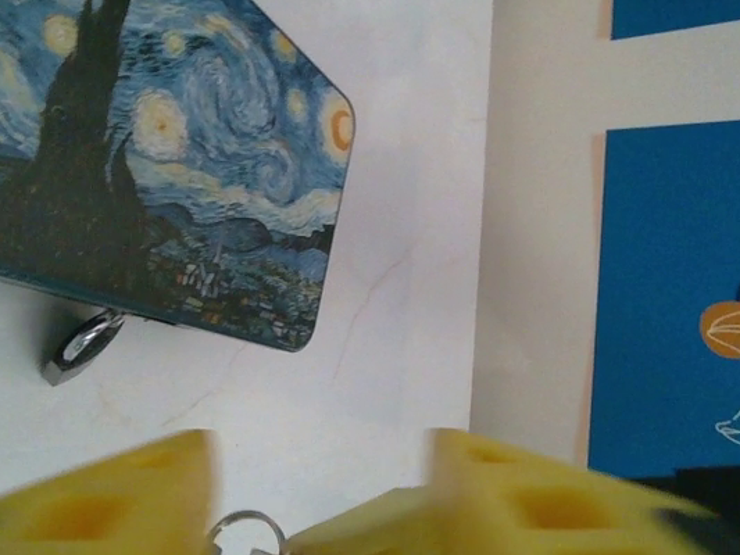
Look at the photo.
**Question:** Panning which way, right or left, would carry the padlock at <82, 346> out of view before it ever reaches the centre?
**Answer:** right

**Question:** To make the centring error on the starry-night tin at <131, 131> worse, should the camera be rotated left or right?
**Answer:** right

